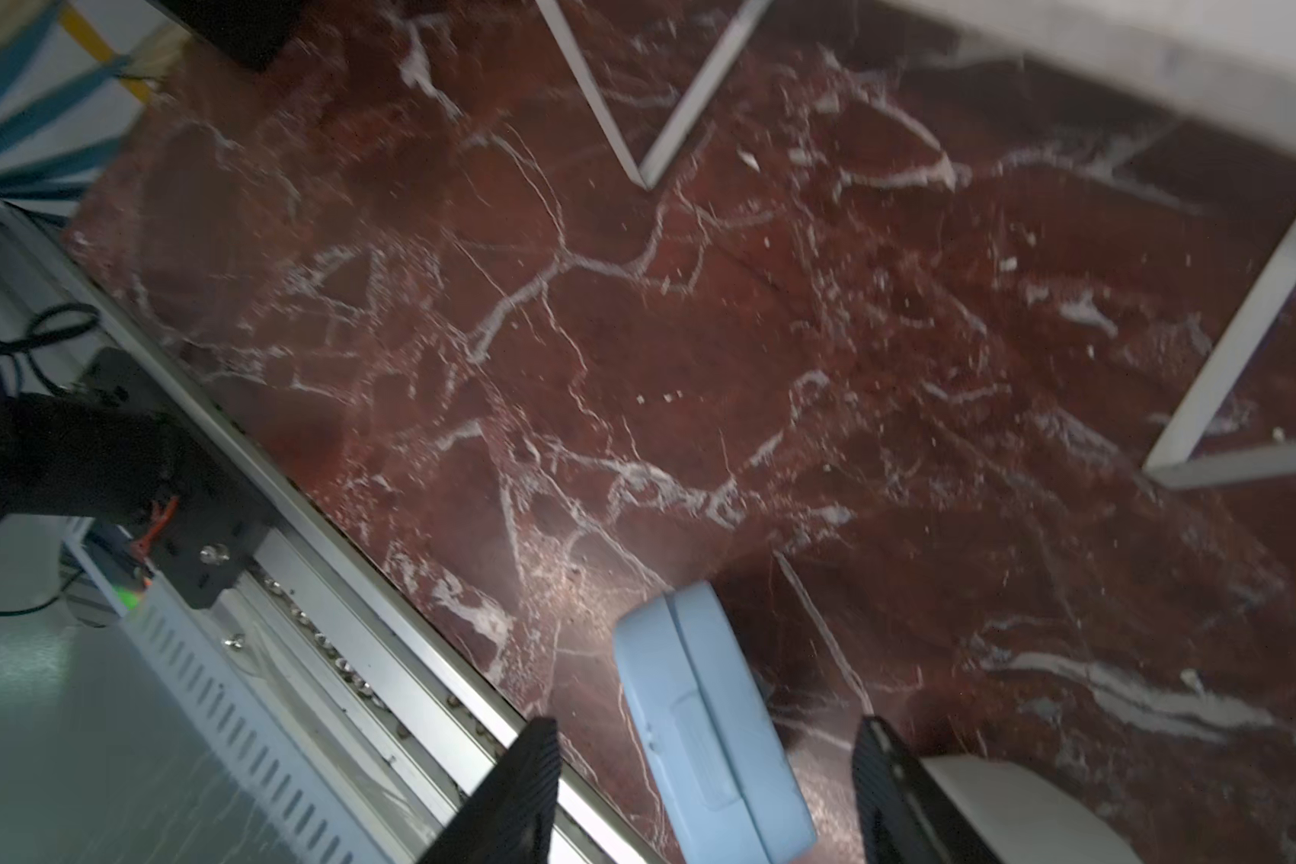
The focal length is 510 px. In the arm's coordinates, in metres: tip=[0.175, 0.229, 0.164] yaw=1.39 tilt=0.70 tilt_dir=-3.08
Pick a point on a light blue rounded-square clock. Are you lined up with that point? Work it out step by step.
Light blue rounded-square clock: pixel (712, 745)
Where the gripper would land if lowered vertically: (750, 672)
Gap right in the image ≈ -0.011 m
Gap up in the image ≈ -0.018 m
Image right, in the arm's axes = (cos(yaw), sin(yaw)) = (cos(1.39), sin(1.39)) = (0.180, 0.984)
Image up, in the arm's axes = (-sin(yaw), cos(yaw)) = (-0.984, 0.180)
Move = gap right × image right + gap up × image up = -0.011 × (0.180, 0.984) + (-0.018) × (-0.984, 0.180) = (0.016, -0.014) m
New position = tip + move = (0.175, 0.229) + (0.016, -0.014) = (0.191, 0.215) m
Distance to move = √(0.016² + (-0.014)²) = 0.021 m
Lined up (within 0.02 m)? 0.021 ≥ 0.02, so no
